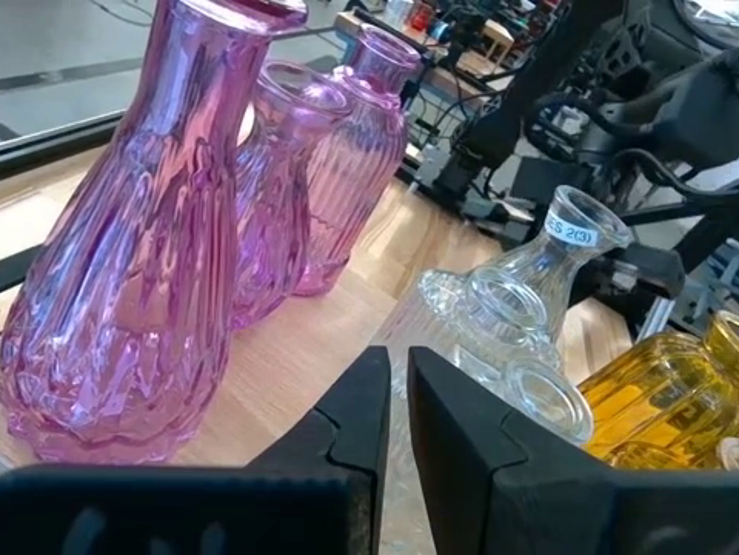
Q1. How much left-right adjustment before the fingers are lined up with the yellow vase seen at [673, 400]?
A1. right 11.4 cm

Q2. How far ahead, along the approach direction, is the yellow vase seen at [673, 400] from the gripper fingers?
A2. roughly 7.1 cm

Q3. What vertical jog, in the gripper's frame, puts the fingertips in line with the pink ribbed vase seen at [300, 102]?
A3. up 5.5 cm

Q4. Would the hand remain short of the pink ribbed vase seen at [300, 102] following a 4.5 cm forward move along its axis?
A4. yes

Q5. Is the pink ribbed vase seen at [300, 102] to the gripper's left or to its right?
A5. left

Q6. In the camera on the hand, the yellow vase seen at [673, 400] is how much up or down from the gripper center line?
A6. down 5.5 cm

